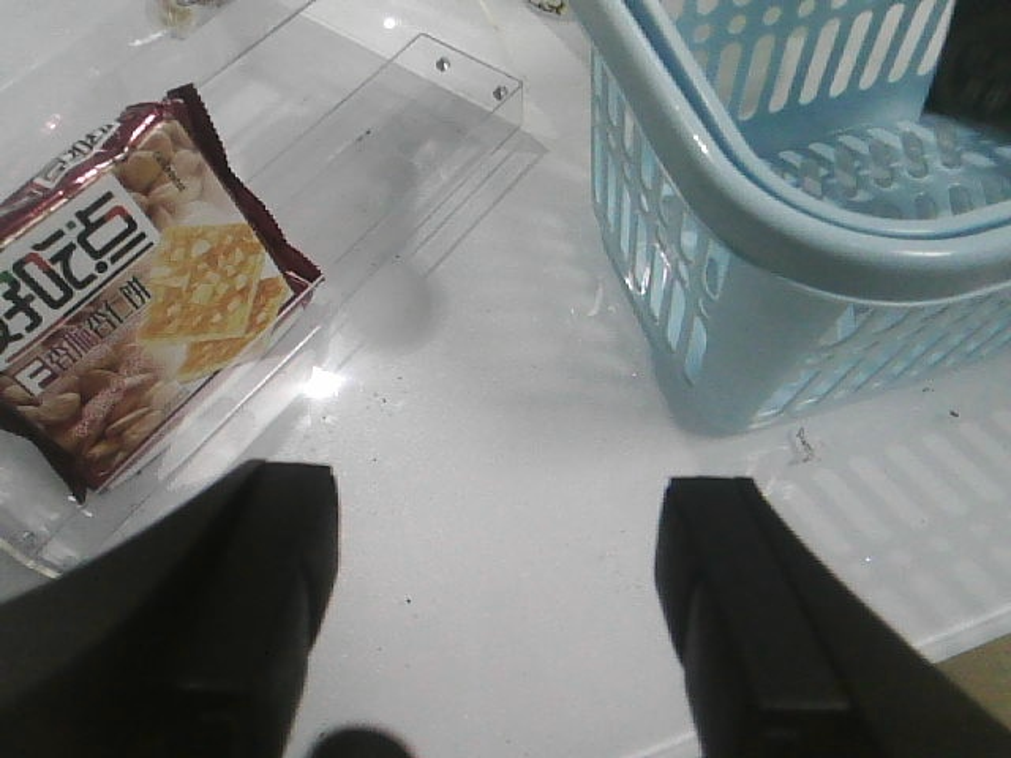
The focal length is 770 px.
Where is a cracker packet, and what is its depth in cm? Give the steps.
Pixel: (152, 277)
Edge pixels: (36, 174), (198, 393)
Size in pixels = sqrt((198 - 36)^2 + (393 - 174)^2) = 272 px
True size: about 11.3 cm
Depth = focal length * true size / size in pixels = 770 * 11.3 / 272 = 32.0 cm
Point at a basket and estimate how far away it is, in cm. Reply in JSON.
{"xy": [806, 228], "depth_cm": 20.3}
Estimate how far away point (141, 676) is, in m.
0.072
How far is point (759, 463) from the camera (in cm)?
36.6
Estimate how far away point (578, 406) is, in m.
0.384
